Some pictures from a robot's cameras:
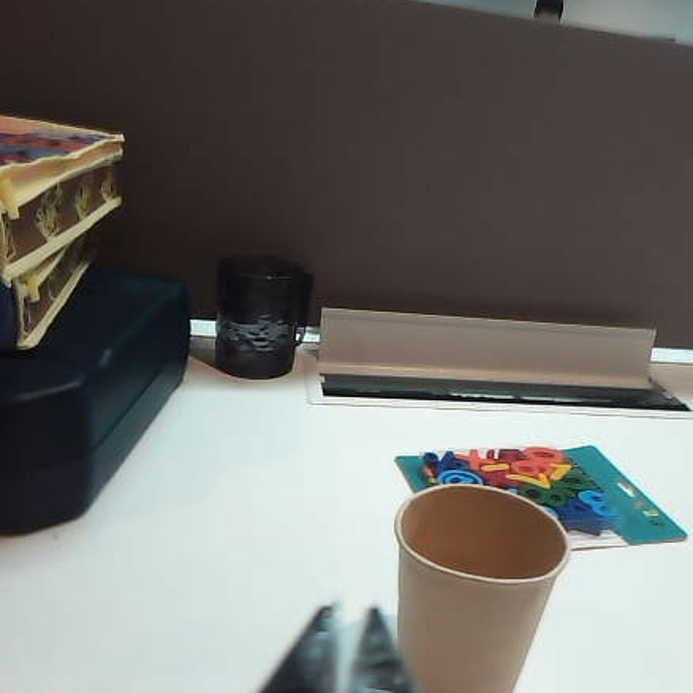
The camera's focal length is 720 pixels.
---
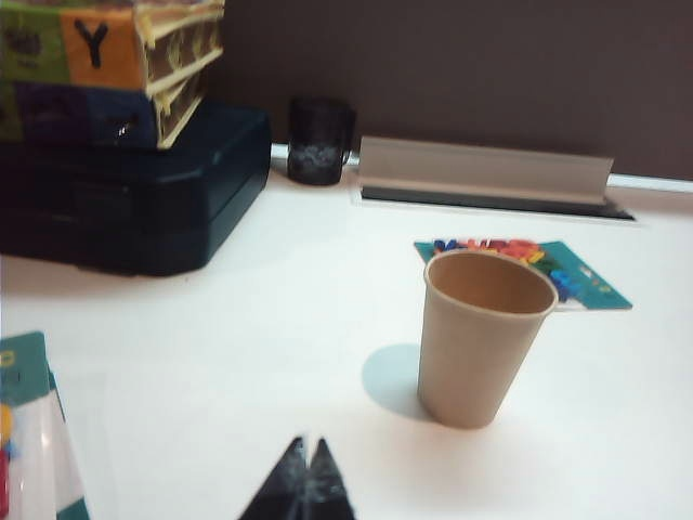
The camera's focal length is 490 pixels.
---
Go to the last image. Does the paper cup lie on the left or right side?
right
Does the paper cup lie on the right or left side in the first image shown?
right
